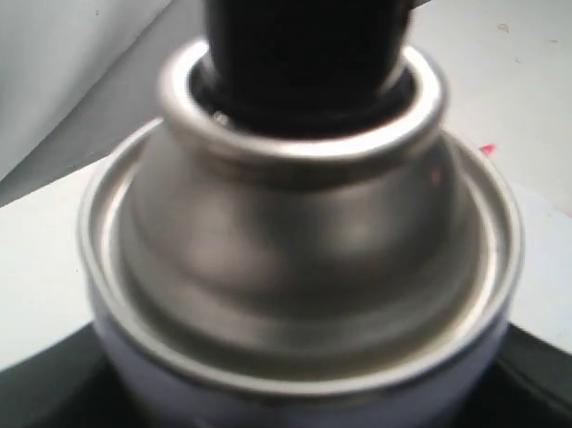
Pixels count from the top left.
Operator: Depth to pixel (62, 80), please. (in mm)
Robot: ~743 mm.
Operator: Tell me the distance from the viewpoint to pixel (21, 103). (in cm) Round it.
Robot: ~73 cm.
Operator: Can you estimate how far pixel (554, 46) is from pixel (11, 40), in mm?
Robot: ~742 mm.
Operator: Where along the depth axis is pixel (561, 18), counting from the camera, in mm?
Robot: ~599 mm.
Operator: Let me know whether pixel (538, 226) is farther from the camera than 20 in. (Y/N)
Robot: N.
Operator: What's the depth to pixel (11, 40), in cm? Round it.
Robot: ~66 cm.
